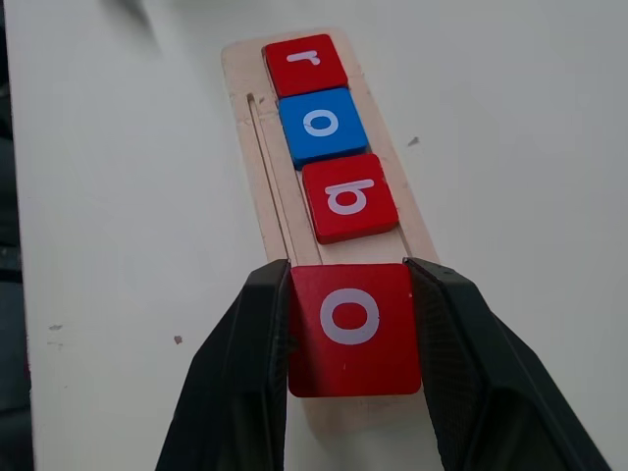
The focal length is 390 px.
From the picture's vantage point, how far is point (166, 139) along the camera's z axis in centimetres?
16.6

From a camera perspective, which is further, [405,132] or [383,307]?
[405,132]

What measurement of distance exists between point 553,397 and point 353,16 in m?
0.19

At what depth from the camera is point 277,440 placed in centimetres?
6.8

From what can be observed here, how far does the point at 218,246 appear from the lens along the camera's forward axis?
5.88 inches

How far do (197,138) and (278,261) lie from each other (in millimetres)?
91

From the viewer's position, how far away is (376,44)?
0.611 feet

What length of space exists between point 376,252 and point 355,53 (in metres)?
0.10

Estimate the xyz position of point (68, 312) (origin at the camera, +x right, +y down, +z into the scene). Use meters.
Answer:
(-0.089, 0.029, 0.141)

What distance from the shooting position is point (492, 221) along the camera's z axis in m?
0.16

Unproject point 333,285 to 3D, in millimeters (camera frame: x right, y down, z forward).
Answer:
(6, 13, 97)

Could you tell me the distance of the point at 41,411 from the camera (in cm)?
13.0

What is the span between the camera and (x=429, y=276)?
0.288 ft

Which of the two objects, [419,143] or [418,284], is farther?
[419,143]

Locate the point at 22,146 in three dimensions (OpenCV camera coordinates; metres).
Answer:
(-0.126, -0.038, 0.168)

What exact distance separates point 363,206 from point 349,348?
6.3 cm

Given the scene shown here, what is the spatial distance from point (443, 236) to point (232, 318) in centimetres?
10.6

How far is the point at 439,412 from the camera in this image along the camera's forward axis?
0.08m

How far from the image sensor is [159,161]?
0.16m

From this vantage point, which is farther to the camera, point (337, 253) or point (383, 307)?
point (337, 253)

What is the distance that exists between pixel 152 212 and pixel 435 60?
14.6cm
